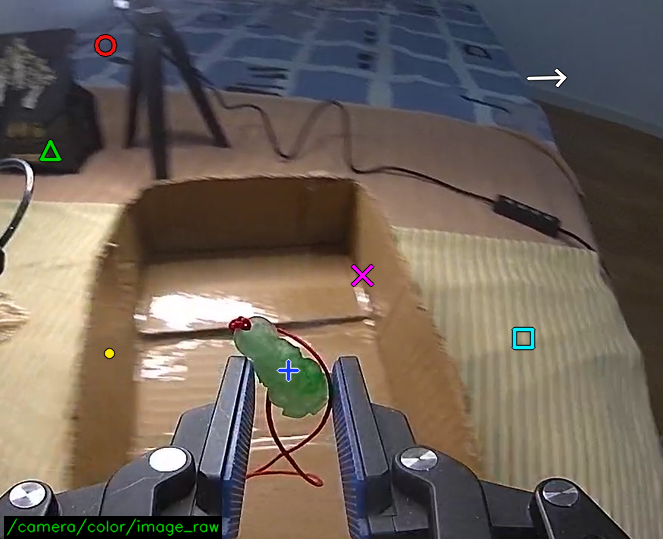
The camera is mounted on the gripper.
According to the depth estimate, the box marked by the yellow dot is 23.4 cm from the camera.
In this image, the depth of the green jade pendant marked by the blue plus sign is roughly 12.1 cm.
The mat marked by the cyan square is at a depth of 31.1 cm.
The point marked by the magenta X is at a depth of 33.1 cm.
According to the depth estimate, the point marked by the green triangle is 40.3 cm from the camera.
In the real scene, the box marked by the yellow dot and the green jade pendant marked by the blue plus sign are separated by 15.9 cm, point to point.
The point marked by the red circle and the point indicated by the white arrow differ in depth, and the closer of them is the point marked by the red circle.
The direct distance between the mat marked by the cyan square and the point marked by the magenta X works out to 12.5 cm.
